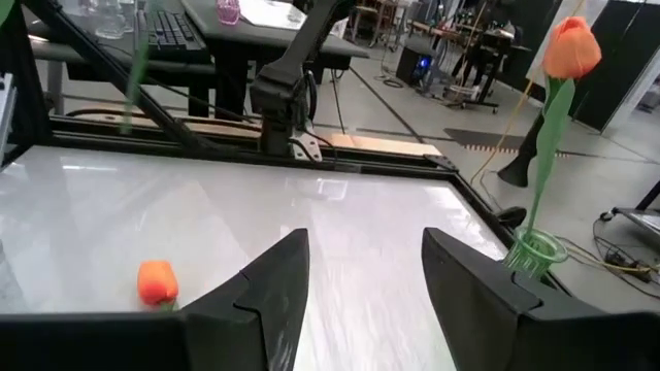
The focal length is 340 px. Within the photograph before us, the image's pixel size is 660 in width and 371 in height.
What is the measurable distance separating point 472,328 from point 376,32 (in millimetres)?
5933

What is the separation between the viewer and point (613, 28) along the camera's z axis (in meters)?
4.428

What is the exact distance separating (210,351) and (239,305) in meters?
0.019

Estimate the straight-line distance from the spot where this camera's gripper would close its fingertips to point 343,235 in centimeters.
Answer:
37.5

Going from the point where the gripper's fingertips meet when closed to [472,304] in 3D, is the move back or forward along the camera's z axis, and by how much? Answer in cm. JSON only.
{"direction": "back", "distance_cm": 3.6}

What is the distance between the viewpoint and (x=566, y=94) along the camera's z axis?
248 mm

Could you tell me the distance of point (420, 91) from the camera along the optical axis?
4.961m

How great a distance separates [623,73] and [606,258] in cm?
365.1

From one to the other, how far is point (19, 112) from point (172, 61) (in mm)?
353

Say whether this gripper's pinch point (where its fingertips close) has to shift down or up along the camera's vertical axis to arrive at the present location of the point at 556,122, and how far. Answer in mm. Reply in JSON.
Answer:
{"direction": "up", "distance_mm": 71}

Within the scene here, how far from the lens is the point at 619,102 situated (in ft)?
14.967

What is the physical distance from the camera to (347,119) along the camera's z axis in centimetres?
337.4

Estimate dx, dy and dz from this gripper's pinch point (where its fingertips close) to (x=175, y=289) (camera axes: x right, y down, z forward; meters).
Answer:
(-0.166, 0.081, 0.214)

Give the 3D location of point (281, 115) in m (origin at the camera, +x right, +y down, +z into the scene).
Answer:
(-0.091, -0.120, 0.560)

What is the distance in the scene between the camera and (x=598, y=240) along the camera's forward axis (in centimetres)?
240.3

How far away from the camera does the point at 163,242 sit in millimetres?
397

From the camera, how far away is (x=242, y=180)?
1.781 ft

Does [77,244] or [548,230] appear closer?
[77,244]

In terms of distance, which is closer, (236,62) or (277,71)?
(277,71)

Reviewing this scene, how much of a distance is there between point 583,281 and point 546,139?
221.7 centimetres

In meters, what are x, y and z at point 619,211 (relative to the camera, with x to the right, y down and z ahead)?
(2.284, 0.197, 2.648)

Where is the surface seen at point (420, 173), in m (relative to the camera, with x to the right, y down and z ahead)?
(0.174, -0.028, 0.681)

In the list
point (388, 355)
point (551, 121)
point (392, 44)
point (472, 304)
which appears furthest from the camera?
point (392, 44)

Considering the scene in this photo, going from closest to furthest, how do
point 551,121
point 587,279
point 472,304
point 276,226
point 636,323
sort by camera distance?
1. point 636,323
2. point 472,304
3. point 551,121
4. point 276,226
5. point 587,279

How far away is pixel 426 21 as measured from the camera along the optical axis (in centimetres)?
496.5

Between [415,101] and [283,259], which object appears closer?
[283,259]

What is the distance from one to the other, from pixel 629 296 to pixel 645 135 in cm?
481.5
